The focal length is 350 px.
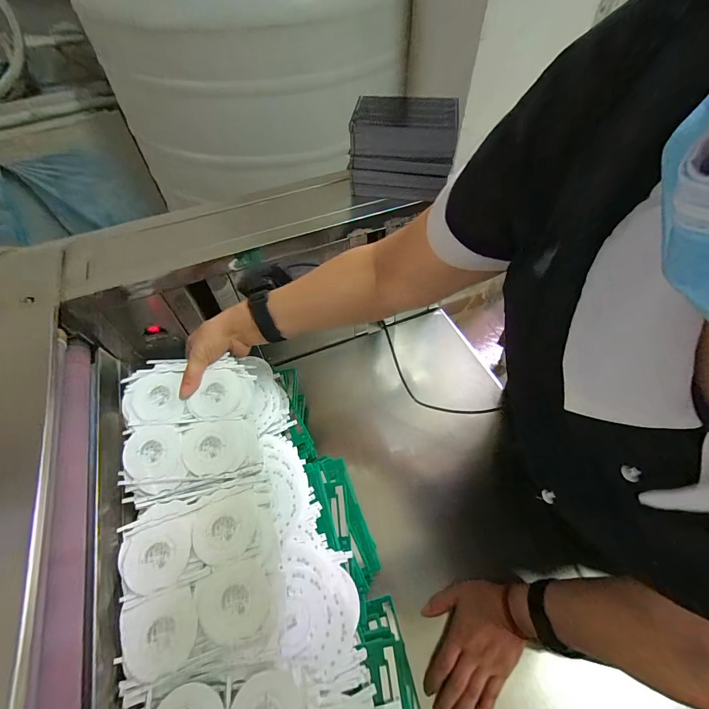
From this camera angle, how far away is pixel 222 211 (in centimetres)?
55.5

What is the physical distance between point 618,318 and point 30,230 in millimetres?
1904

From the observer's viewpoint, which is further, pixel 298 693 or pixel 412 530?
pixel 412 530

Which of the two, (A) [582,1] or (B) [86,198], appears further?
(B) [86,198]

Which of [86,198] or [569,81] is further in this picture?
[86,198]

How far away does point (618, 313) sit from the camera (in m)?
0.19

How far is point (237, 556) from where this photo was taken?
362 mm

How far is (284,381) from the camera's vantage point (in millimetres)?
599

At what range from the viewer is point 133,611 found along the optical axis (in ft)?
1.12

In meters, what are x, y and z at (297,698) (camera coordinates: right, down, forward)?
(-0.050, 0.299, 0.305)

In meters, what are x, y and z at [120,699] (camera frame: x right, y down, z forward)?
(-0.208, 0.307, 0.311)

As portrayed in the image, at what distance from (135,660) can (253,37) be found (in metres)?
1.07

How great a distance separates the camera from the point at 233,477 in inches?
16.21

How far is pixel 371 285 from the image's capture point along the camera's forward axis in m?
0.38

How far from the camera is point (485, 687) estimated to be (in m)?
0.41

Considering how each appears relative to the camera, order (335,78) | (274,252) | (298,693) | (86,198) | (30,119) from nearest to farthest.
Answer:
(298,693) < (274,252) < (335,78) < (30,119) < (86,198)

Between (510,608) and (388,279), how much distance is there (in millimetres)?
435

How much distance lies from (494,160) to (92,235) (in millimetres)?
560

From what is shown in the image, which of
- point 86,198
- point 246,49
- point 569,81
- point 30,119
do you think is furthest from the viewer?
point 86,198

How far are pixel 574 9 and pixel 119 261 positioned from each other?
1150 millimetres

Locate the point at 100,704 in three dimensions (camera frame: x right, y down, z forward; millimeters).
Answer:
(-225, 310, 310)

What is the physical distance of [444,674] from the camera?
16.65 inches

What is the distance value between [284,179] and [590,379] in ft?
3.57
